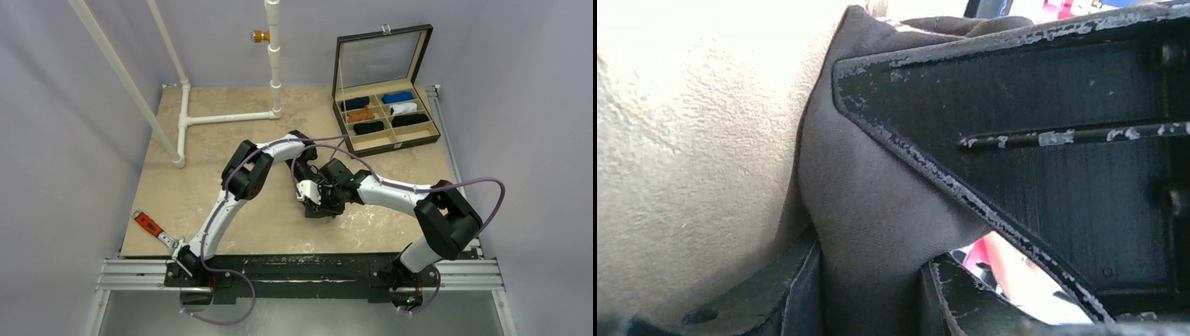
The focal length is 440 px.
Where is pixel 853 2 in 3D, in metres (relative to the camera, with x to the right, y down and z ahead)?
(-0.010, -0.044, 0.114)

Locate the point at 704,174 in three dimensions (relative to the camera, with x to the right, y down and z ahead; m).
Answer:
(-0.036, 0.001, 0.083)

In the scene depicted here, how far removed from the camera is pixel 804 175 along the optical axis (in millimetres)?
113

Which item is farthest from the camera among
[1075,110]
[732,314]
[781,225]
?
[781,225]

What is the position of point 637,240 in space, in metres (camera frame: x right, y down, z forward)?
(-0.042, 0.012, 0.073)

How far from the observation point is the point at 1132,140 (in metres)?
0.090

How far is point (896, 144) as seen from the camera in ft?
0.344

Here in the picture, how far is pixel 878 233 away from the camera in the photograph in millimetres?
108

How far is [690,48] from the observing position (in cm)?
6.8

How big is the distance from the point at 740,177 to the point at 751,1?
0.037 metres

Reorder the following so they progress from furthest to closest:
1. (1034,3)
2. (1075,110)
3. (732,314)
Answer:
(1034,3)
(1075,110)
(732,314)

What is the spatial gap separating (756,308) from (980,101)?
2.45 inches

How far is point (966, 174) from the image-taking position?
102 millimetres

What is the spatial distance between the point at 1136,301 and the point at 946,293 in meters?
0.044

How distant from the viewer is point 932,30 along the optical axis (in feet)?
0.427

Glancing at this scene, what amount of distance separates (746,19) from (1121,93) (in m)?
0.075

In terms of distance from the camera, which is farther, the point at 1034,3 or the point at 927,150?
the point at 1034,3

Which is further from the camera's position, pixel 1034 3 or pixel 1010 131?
pixel 1034 3

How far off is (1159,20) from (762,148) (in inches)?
3.38

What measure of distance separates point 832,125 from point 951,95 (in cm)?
3.0

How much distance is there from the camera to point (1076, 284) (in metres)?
0.098

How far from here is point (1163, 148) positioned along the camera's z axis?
0.089 m
